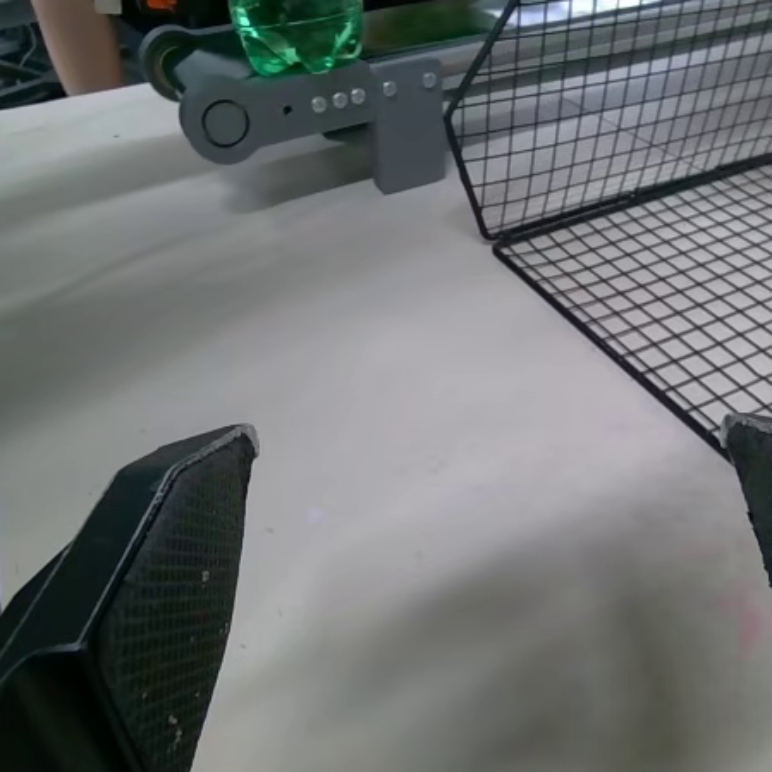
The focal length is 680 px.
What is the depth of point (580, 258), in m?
0.329
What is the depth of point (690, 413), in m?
0.249
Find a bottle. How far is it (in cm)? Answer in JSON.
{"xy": [313, 35], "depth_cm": 31.7}
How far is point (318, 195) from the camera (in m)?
0.382
